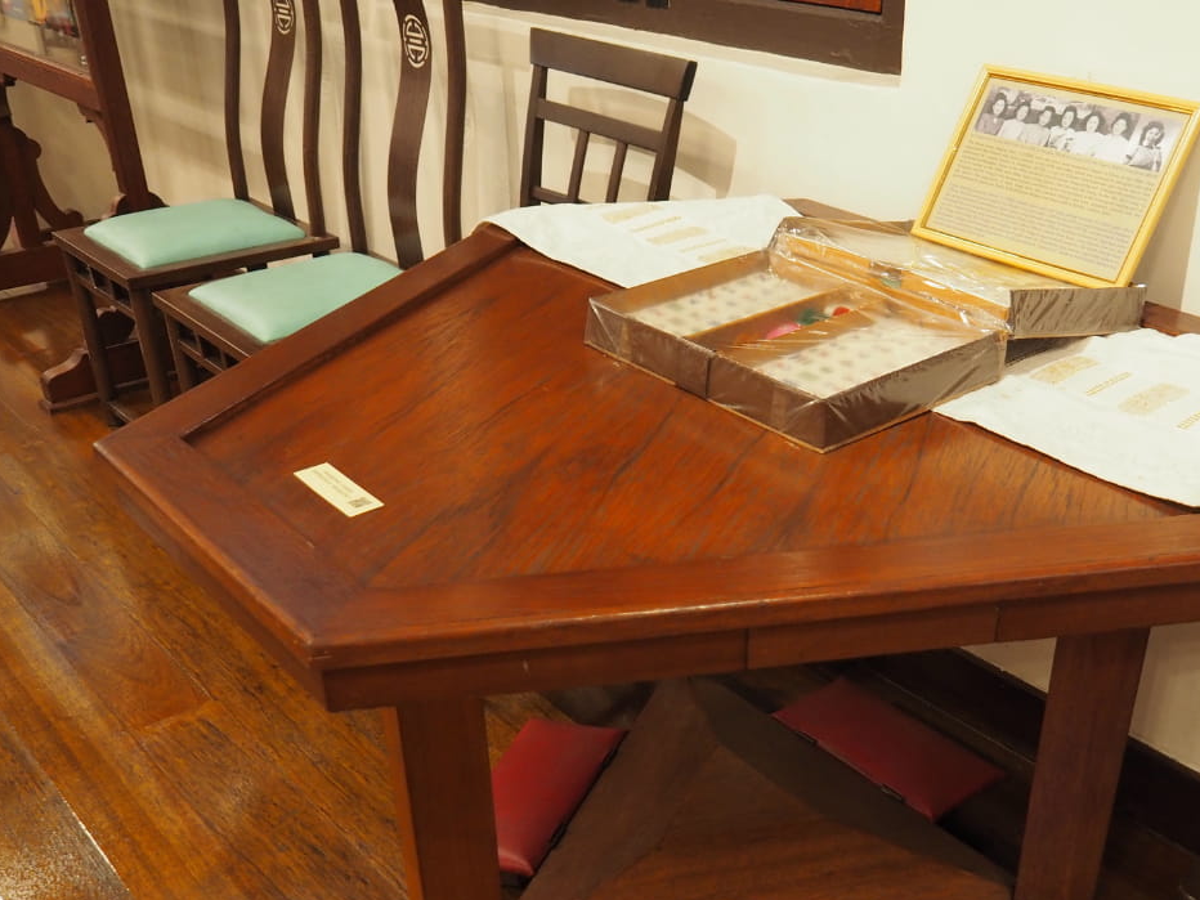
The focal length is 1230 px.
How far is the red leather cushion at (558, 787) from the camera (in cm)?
173.1
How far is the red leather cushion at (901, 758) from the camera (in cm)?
186.3
